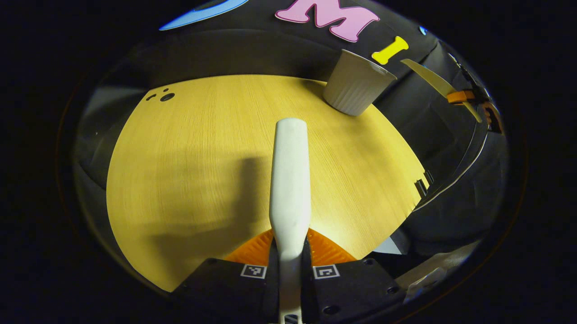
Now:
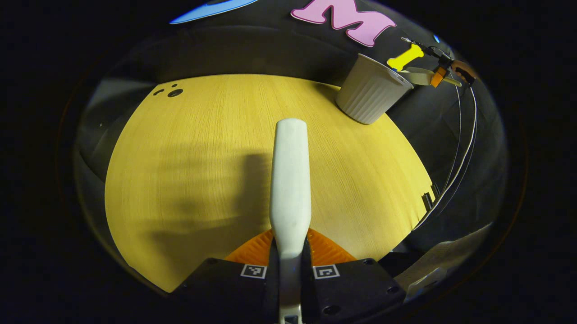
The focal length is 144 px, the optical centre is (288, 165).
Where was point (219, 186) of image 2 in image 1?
[216, 186]
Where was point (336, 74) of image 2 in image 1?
[321, 70]
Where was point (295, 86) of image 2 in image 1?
[282, 84]
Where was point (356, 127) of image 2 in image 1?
[345, 120]
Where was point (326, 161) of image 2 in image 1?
[317, 154]
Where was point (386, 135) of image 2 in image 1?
[375, 127]
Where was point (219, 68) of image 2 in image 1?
[208, 71]
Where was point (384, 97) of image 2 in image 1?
[369, 90]
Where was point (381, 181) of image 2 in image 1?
[372, 170]
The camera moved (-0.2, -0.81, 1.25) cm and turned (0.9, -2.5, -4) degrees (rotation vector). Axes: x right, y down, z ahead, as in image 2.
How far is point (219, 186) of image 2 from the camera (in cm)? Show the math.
Same point in image 1: (216, 186)
Lens distortion: too large to triangulate
Depth by eye ≈ 20.5 cm
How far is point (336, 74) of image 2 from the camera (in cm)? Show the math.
Same point in image 1: (321, 70)
Lens distortion: too large to triangulate
Depth by eye ≈ 46.5 cm
